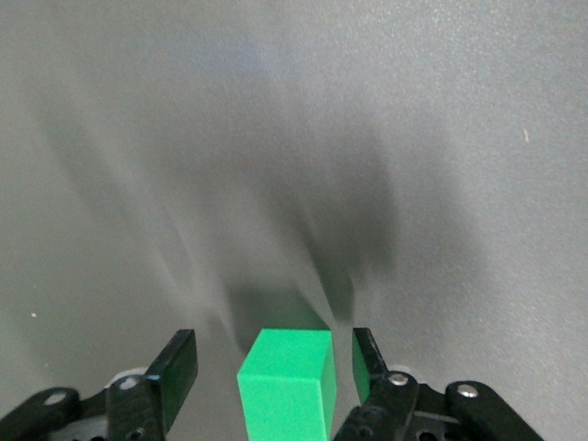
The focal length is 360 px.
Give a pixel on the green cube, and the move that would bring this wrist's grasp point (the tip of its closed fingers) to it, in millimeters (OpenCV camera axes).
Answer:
(286, 377), offset (6, -4, -30)

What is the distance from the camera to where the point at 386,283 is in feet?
0.512

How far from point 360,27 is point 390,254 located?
0.090 meters

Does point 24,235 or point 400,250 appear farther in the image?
point 24,235

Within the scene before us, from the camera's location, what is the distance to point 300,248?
160 millimetres

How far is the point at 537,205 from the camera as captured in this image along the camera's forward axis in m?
0.135

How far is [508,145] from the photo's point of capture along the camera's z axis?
0.433ft

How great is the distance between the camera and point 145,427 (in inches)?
3.33

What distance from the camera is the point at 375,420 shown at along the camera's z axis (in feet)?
0.283

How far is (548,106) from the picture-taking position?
12.6 centimetres

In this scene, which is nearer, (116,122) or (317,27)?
(317,27)

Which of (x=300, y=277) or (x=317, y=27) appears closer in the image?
(x=317, y=27)

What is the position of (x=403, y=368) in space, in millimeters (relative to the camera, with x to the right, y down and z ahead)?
(48, 65, 160)

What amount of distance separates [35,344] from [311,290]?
17.3cm

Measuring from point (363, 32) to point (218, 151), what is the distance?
7.5 centimetres

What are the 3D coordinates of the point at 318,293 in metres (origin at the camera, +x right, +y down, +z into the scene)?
(0.010, 0.032, 0.164)

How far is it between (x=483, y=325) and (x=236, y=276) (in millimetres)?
112

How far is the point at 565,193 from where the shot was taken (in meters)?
0.132
